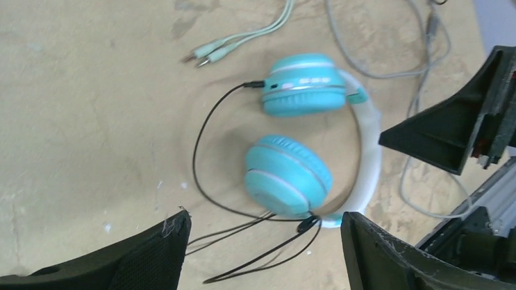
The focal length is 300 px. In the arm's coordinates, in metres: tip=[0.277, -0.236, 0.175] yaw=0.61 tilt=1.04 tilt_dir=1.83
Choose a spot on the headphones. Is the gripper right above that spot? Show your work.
Headphones: at (287, 172)
Spot straight below the gripper: (193, 209)
Gap right in the image ~ 0.062 m
Gap up in the image ~ 0.033 m
Image right, in the arm's axes = (cos(yaw), sin(yaw)) = (cos(0.61), sin(0.61)) = (0.820, 0.573)
Image up, in the arm's axes = (-sin(yaw), cos(yaw)) = (-0.573, 0.820)
Move = gap right * image right + gap up * image up = 0.062 * (0.820, 0.573) + 0.033 * (-0.573, 0.820) = (0.032, 0.063) m
New position = tip + move = (0.277, -0.236) + (0.032, 0.063) = (0.309, -0.173) m
Distance to move = sqrt(0.032**2 + 0.063**2) = 0.071 m
Lined up (within 0.02 m)? 0.071 >= 0.02, so no
